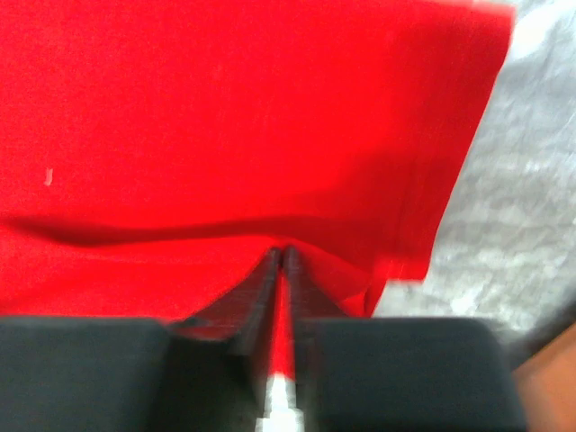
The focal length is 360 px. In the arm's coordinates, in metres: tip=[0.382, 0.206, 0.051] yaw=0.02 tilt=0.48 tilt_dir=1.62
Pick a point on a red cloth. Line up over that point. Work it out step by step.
Red cloth: pixel (183, 137)
Where the gripper would land: (286, 225)
Offset right in the picture ≈ -0.046 m
Offset up in the picture ≈ 0.045 m
Picture right, in the arm's axes = (cos(yaw), sin(yaw)) = (cos(0.02), sin(0.02)) = (1.000, 0.020)
Picture up, in the arm's axes = (-sin(yaw), cos(yaw)) = (-0.020, 1.000)
Move = offset right * picture right + offset up * picture up = -0.046 * (1.000, 0.020) + 0.045 * (-0.020, 1.000) = (-0.047, 0.044) m
Target = tip + move = (0.382, 0.206) + (-0.047, 0.044) = (0.335, 0.250) m
Distance to move = sqrt((-0.047)^2 + 0.044^2) = 0.064 m
Lined up before the move (within 0.02 m)? 0.064 >= 0.02, so no
